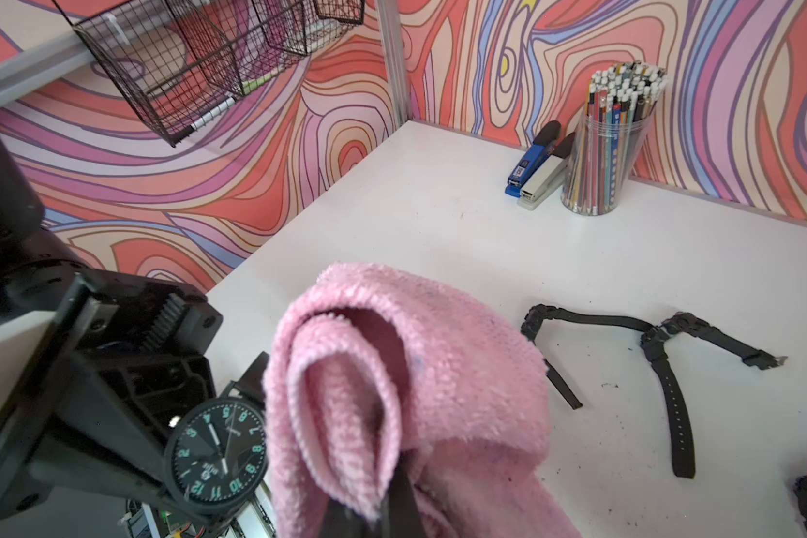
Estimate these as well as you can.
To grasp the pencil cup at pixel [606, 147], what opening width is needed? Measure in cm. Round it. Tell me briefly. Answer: Roughly 9 centimetres.
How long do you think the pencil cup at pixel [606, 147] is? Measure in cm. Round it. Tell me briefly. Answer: 14 centimetres end to end.
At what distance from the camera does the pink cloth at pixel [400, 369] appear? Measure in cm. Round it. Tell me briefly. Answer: 8 centimetres from the camera.
